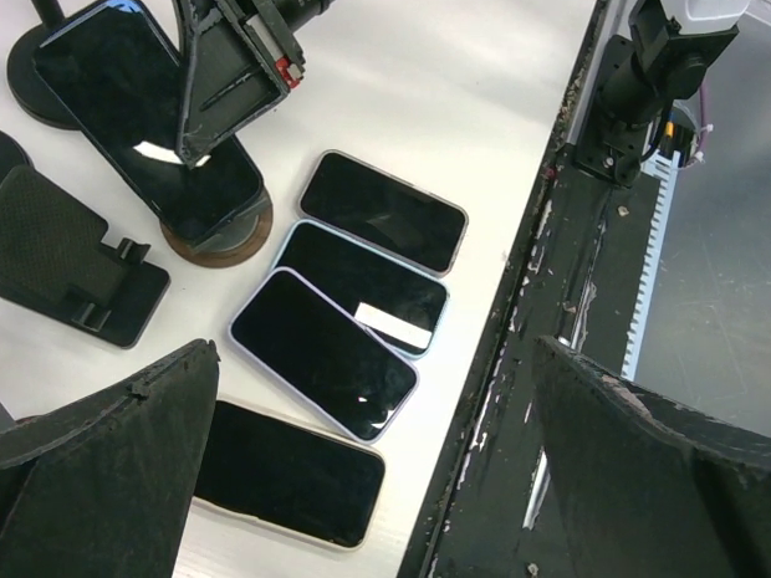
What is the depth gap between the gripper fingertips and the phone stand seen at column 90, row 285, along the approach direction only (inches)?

Looks like 5.9 inches.

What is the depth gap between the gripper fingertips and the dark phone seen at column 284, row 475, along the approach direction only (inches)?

Looks like 2.4 inches.

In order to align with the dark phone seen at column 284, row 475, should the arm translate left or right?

From what I can see, left.

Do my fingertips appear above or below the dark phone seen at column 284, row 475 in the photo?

In the photo, the fingertips are above the dark phone seen at column 284, row 475.

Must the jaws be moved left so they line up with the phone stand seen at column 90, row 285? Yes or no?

yes

